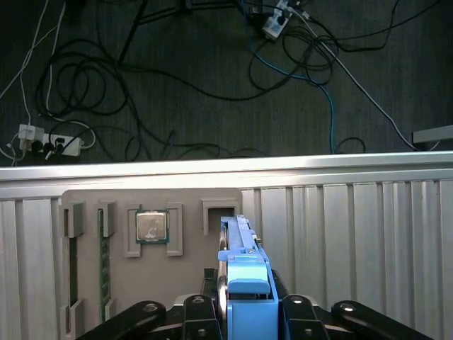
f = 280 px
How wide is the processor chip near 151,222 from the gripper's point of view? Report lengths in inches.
1.3 in
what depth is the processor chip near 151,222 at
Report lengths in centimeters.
31.3 cm
